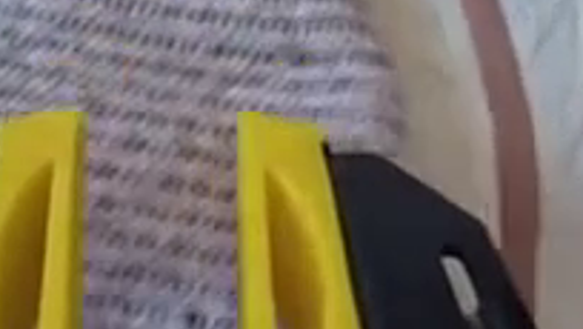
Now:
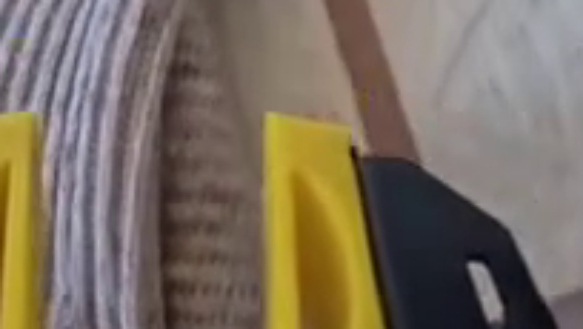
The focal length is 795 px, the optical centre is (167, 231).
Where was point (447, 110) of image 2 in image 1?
[576, 168]
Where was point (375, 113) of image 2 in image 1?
[511, 154]
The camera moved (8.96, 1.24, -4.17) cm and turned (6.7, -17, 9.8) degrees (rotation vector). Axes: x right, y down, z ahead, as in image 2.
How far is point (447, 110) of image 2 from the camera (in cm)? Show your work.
In image 1: (576, 168)
Lens distortion: too large to triangulate
Depth: about 20.7 cm
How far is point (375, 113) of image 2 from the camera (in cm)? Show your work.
In image 1: (511, 154)
Lens distortion: too large to triangulate
Depth: about 21.3 cm
